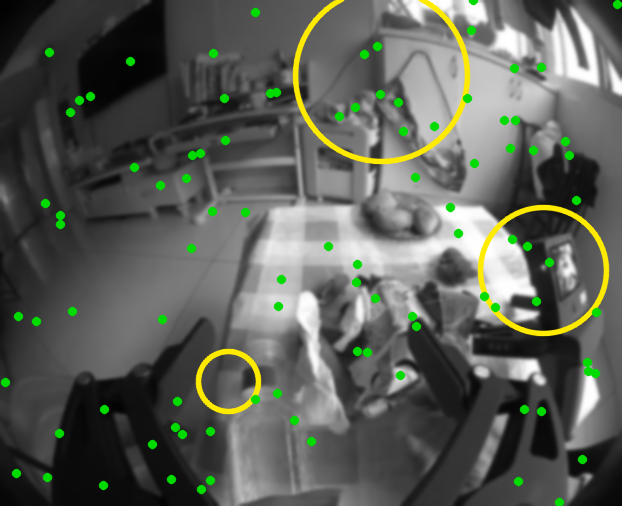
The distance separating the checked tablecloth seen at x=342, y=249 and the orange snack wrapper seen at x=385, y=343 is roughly 0.200 metres.
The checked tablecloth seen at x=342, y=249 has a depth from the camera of 0.362 metres.
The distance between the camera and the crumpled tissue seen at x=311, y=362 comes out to 0.168 metres.
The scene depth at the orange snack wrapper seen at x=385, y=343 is 0.178 metres.
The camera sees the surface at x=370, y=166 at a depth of 1.127 metres.
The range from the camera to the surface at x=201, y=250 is 1.090 metres.
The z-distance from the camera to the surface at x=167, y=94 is 1.194 metres.
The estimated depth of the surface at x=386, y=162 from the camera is 1.137 metres.
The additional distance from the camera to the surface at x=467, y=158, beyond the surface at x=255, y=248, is 0.662 metres.
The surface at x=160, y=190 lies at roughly 1.254 metres from the camera.
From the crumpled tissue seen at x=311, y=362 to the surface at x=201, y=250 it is 1.066 metres.
